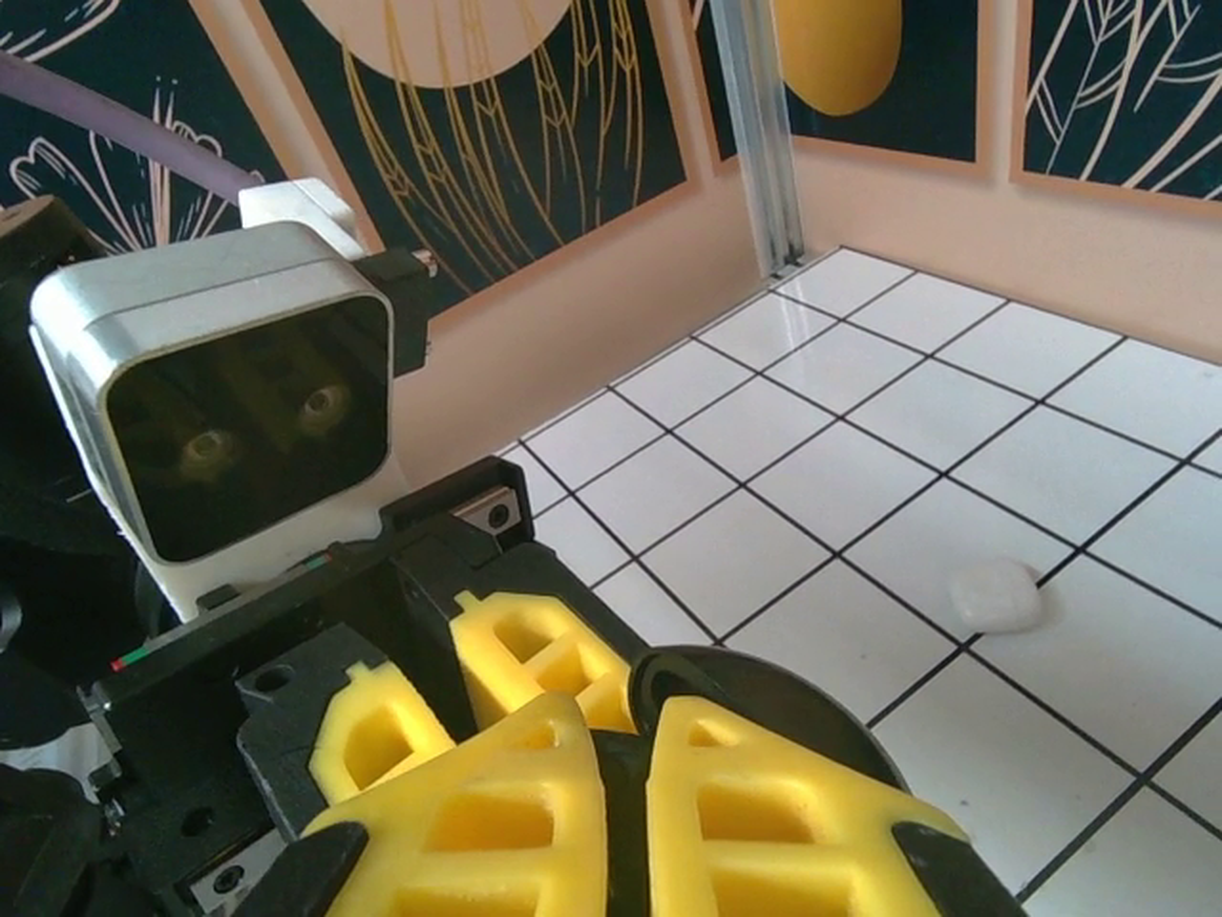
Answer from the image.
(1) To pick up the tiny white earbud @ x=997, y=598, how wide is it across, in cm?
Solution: 4.7 centimetres
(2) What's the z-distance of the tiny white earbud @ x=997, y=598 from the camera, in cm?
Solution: I'd estimate 42.7 centimetres.
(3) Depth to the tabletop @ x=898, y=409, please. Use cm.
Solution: Somewhere near 58.4 centimetres.
